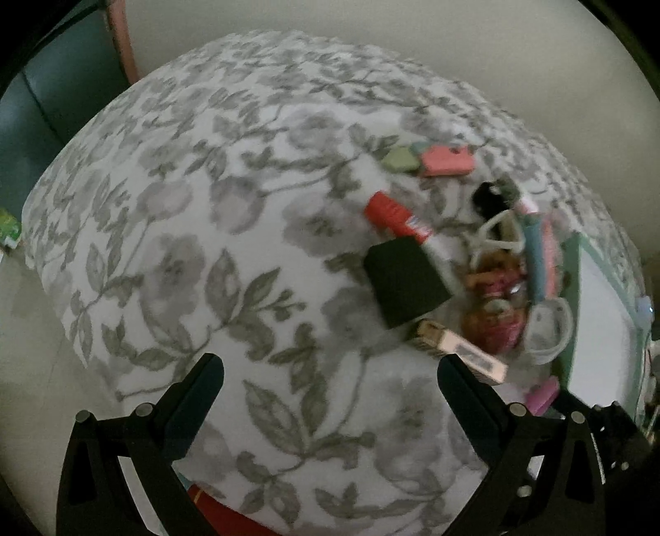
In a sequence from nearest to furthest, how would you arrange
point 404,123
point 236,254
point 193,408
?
point 193,408
point 236,254
point 404,123

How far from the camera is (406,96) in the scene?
10.84 inches

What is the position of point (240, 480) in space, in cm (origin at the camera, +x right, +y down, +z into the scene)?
(-5.9, 13.1, 12.3)

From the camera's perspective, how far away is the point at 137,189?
0.191 m

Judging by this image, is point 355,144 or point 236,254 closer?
point 236,254

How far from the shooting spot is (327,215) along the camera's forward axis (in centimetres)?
19.3

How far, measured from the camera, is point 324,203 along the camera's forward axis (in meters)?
0.197

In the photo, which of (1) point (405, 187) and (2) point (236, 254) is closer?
(2) point (236, 254)

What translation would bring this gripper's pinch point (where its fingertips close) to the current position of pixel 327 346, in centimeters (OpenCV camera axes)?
(-0.1, 0.6, 3.0)

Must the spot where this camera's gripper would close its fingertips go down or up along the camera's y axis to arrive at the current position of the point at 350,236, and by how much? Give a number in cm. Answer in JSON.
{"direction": "up", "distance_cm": 7.0}

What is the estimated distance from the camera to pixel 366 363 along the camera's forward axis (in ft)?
0.520

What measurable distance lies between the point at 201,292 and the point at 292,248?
0.074 m

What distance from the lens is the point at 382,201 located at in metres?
0.178

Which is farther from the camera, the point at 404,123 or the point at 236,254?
the point at 404,123

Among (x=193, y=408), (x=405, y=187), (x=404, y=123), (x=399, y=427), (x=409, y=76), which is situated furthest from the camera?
(x=409, y=76)

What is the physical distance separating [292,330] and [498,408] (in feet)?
0.419

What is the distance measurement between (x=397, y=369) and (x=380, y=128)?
0.240 meters

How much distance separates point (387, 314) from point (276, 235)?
98mm

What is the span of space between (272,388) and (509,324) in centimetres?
16.2

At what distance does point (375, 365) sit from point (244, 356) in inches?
3.36

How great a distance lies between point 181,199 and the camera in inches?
7.44

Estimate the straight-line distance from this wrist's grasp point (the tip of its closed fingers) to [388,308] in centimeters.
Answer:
4.9

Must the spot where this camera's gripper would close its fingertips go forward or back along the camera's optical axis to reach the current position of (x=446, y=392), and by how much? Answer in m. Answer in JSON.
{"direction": "back", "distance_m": 0.033}

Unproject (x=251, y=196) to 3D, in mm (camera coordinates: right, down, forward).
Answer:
(-64, -71, 194)

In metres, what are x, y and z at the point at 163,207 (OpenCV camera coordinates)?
(-0.148, -0.068, 0.185)

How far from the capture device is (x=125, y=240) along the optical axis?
0.564ft

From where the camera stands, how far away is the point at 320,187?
20.2 centimetres
